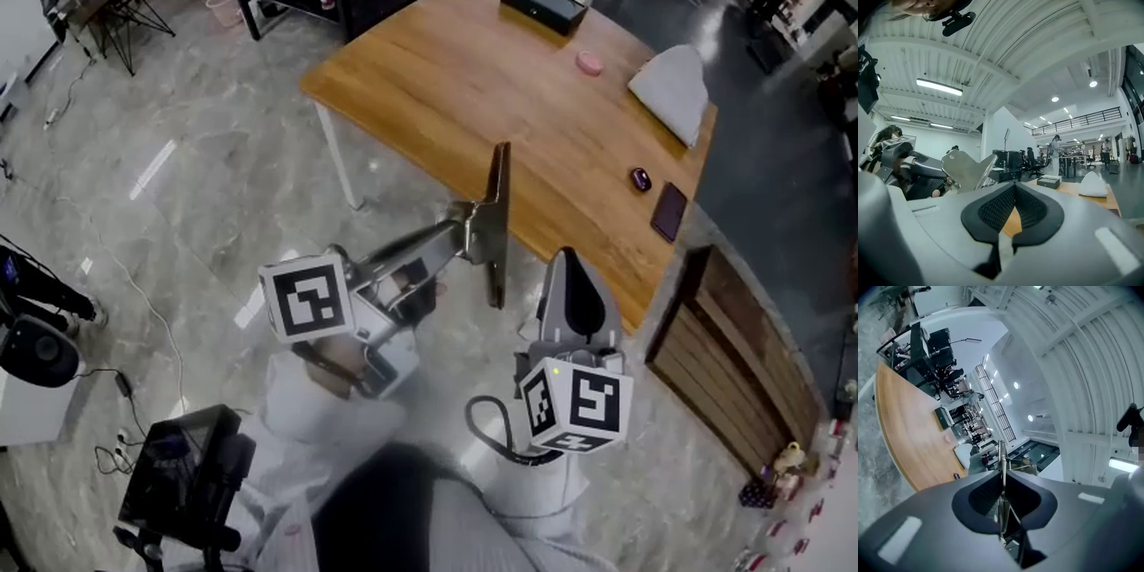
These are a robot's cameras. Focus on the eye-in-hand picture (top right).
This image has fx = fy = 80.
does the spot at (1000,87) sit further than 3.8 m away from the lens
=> No
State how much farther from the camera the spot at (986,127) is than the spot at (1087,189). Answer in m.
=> 2.31 m
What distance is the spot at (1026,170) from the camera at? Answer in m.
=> 3.71 m
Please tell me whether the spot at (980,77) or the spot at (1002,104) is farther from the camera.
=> The spot at (1002,104)
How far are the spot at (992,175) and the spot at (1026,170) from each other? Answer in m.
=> 2.75 m
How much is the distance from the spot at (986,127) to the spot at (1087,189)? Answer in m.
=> 2.74 m
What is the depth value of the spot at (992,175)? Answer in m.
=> 1.43 m
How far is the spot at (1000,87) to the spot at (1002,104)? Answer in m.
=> 0.51 m
